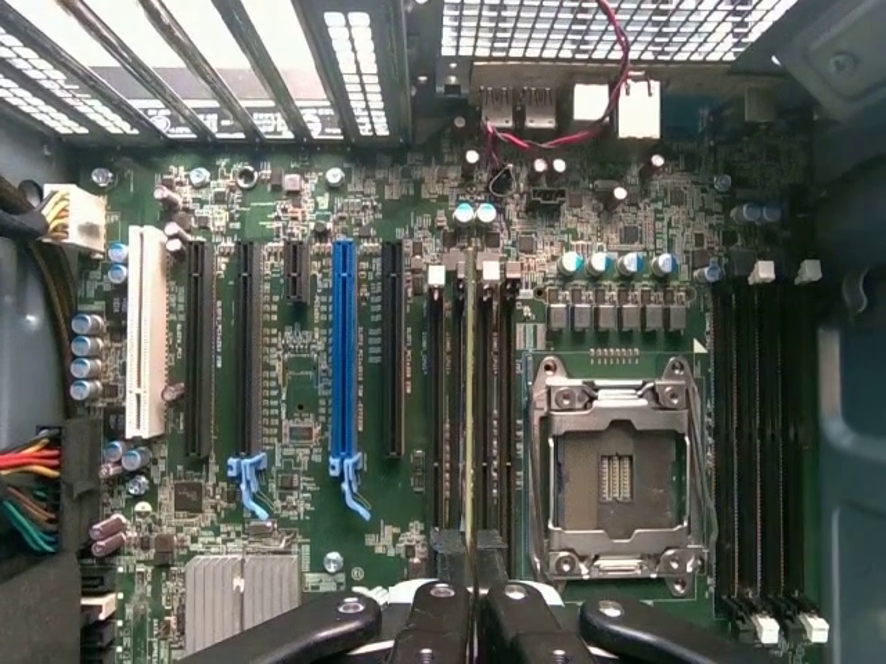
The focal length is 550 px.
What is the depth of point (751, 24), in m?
0.183
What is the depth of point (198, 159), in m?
0.238
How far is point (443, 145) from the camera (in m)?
0.240
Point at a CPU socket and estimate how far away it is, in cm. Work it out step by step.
Position in the image: (611, 453)
Endpoints: (616, 379), (616, 577)
Size in the image = 577 - 379 = 198 px
Real size ≈ 8.5 cm
Depth = focal length · real size / size in the image = 550 · 8.5 / 198 = 23.6 cm
